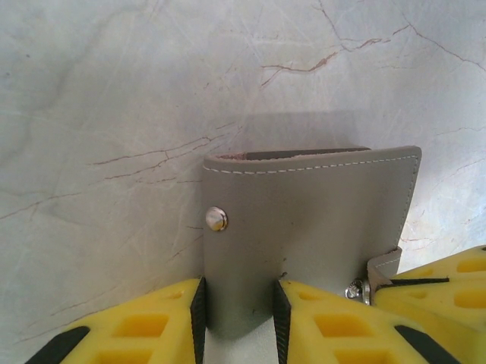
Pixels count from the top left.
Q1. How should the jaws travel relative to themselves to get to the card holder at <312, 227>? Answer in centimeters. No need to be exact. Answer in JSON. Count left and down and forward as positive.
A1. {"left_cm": -2, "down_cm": -2, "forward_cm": 1}

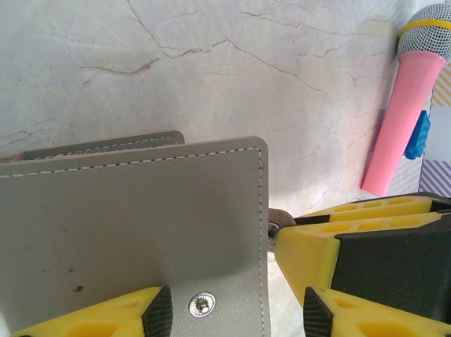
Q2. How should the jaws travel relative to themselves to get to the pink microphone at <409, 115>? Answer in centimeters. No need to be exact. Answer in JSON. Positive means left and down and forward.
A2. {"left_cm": -16, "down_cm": -1, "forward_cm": 21}

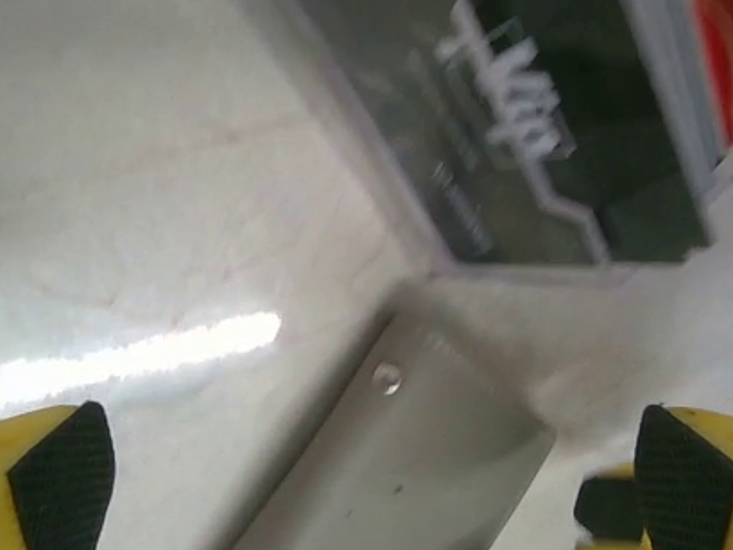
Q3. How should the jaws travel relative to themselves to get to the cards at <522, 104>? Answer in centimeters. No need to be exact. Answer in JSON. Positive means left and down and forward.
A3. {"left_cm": -3, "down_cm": -3, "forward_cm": 5}

